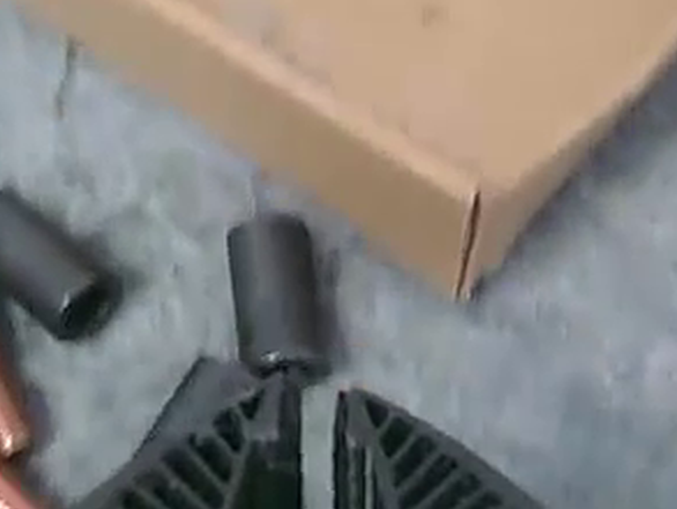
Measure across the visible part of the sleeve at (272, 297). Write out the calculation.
True size ≈ 1.8 cm
Opposite edges: (233, 302), (320, 292)
Size in pixels = √((320 − 233)² + (302 − 292)²) = 88 px
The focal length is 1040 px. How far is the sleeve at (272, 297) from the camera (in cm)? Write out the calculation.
Depth = focal length × true size ÷ size in pixels = 1040 × 1.8 ÷ 88 = 21.3 cm
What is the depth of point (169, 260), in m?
0.230
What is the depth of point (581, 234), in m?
0.228
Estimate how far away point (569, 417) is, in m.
0.206
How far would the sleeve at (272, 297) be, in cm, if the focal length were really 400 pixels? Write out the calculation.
Depth = focal length × true size ÷ size in pixels = 400 × 1.8 ÷ 88 = 8.2 cm
